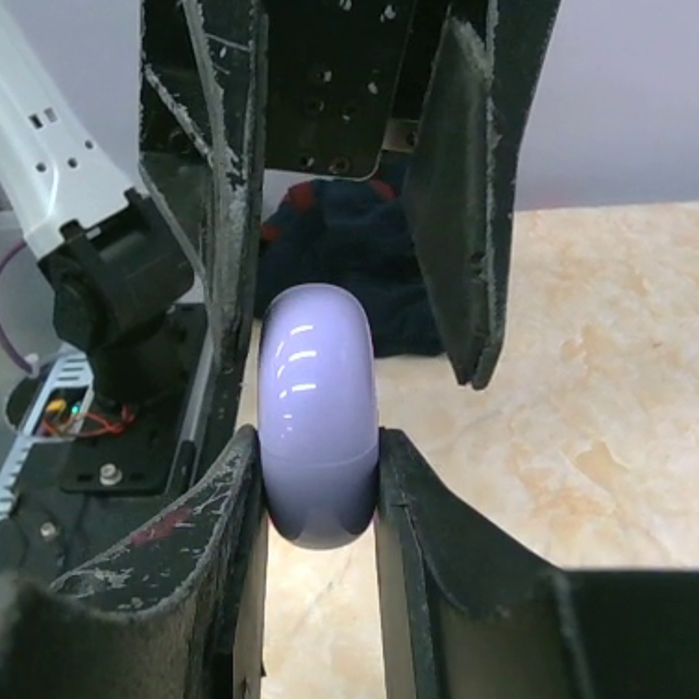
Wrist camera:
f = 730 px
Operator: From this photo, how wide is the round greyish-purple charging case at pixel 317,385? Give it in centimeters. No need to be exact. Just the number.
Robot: 2
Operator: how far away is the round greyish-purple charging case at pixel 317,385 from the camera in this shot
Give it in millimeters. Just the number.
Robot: 118
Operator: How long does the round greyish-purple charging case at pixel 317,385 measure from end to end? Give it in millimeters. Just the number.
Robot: 46
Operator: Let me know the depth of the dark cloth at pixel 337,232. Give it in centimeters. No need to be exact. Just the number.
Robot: 57
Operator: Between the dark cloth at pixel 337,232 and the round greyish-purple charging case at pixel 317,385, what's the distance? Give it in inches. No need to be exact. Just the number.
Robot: 18
